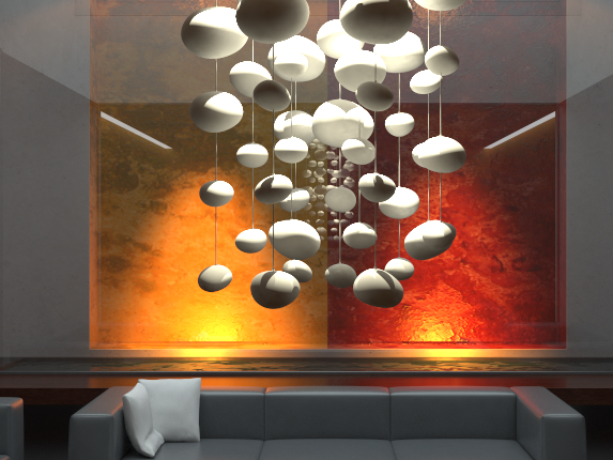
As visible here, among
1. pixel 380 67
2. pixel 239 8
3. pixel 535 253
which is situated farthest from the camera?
pixel 535 253

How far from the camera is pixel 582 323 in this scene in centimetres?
673

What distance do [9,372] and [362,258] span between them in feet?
8.68

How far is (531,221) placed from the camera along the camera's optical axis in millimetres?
6734

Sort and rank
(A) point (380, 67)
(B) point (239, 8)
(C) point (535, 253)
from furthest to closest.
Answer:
(C) point (535, 253)
(A) point (380, 67)
(B) point (239, 8)

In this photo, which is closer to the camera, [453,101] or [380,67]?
[380,67]

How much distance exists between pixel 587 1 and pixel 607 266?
6.22 feet

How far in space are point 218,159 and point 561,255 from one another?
8.32 ft

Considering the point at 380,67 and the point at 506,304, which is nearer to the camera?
the point at 380,67

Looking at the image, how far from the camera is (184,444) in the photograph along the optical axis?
5498 millimetres

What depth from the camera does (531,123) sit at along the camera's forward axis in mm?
6735

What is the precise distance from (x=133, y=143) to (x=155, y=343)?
4.71ft

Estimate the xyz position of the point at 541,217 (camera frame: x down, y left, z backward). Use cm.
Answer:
(-9, -168, -673)

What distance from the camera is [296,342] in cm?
677

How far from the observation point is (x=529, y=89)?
674cm

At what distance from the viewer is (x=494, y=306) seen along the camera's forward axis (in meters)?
6.74

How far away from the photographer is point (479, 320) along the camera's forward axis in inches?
266

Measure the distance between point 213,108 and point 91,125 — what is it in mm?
4892

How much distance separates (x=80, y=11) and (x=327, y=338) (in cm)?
293

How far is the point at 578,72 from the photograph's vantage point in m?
6.73

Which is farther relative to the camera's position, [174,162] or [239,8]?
[174,162]

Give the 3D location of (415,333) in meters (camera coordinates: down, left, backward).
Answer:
(0.74, -0.78, -6.76)

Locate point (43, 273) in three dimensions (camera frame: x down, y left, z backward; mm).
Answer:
(309, 1878, -6813)
